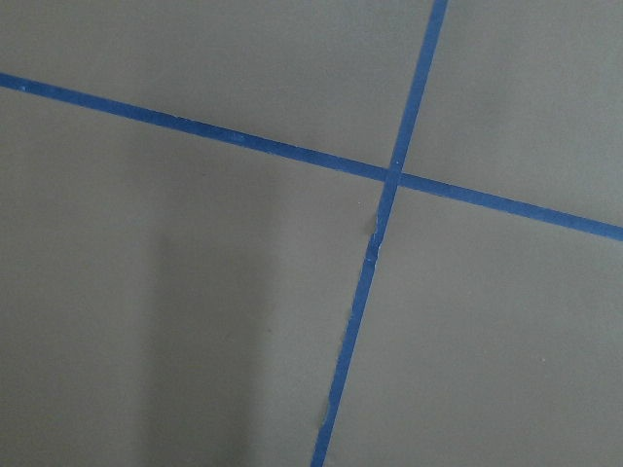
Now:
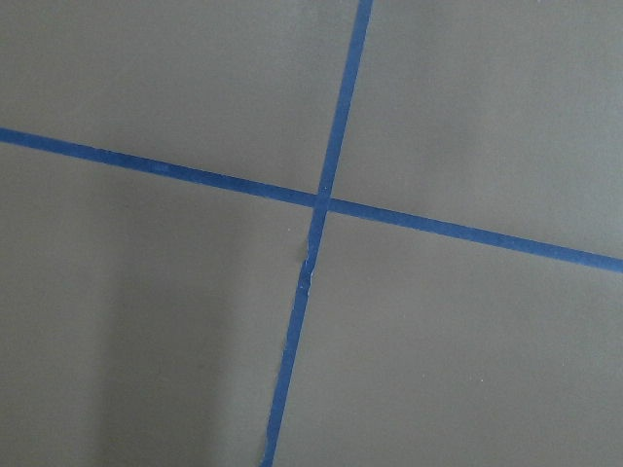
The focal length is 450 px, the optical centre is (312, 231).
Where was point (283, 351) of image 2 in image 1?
[348, 321]
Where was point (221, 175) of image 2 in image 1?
[294, 147]
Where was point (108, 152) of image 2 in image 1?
[186, 121]
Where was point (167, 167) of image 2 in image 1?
[243, 138]
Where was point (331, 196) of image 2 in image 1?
[402, 170]
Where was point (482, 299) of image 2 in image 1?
[549, 279]
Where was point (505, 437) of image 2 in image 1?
[562, 415]
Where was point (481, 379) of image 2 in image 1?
[542, 358]
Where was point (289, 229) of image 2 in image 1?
[359, 202]
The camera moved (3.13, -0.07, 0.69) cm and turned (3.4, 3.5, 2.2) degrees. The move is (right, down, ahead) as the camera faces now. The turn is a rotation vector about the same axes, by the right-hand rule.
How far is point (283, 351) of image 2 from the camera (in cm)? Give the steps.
In image 1: (348, 321)
Lens distortion: small
Corrected for the turn = (348, 321) rotated by (-3.4, -3.5, -2.2) degrees = (325, 348)
Shift in x = 325 − 283 = 42 px
Pixels from centre = 325 − 312 = 13 px
Depth = (focal length × move right − pixels from centre × move ahead) ÷ shift = (450 × 3.13 − 13 × 0.69) ÷ 42 = (1408.5 − 8.97) ÷ 42 = 1399.53 ÷ 42 = 33.3 cm
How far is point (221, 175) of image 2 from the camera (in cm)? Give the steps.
In image 1: (294, 147)
Lens distortion: small
Corrected for the turn = (294, 147) rotated by (-3.4, -3.5, -2.2) degrees = (264, 175)
Shift in x = 264 − 221 = 43 px
Pixels from centre = 264 − 312 = -48 px
Depth = (focal length × move right − pixels from centre × move ahead) ÷ shift = (450 × 3.13 − (-48) × 0.69) ÷ 43 = (1408.5 − (-33.12)) ÷ 43 = 1441.62 ÷ 43 = 33.5 cm
